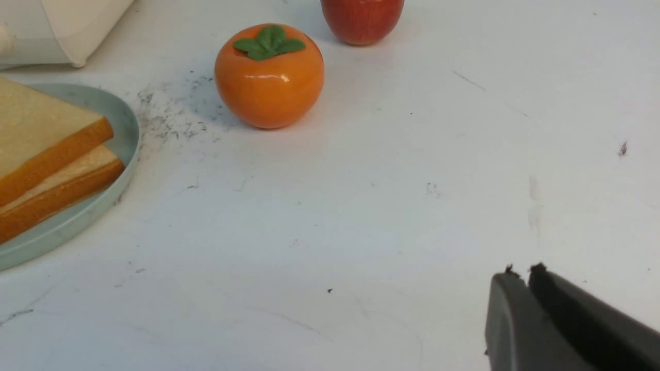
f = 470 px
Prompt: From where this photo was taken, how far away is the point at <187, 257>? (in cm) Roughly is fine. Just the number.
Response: 27

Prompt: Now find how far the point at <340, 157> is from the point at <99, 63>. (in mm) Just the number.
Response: 265

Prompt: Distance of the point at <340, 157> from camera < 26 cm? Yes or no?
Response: No

